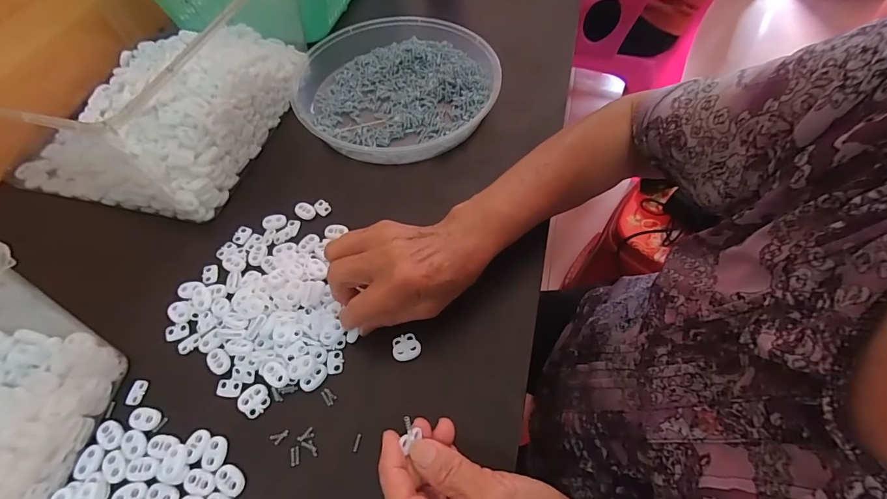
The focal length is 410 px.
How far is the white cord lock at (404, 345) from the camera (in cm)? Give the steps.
Endpoints: (392, 347), (421, 347)
Real size ≈ 2.4 cm
Size in the image = 421 − 392 = 29 px
Depth = focal length × real size ÷ size in the image = 410 × 2.4 ÷ 29 = 33.9 cm
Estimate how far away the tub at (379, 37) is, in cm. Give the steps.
Endpoints: (298, 89), (500, 89)
Real size ≈ 23.5 cm
Size in the image = 500 − 298 = 202 px
Depth = focal length × real size ÷ size in the image = 410 × 23.5 ÷ 202 = 47.7 cm
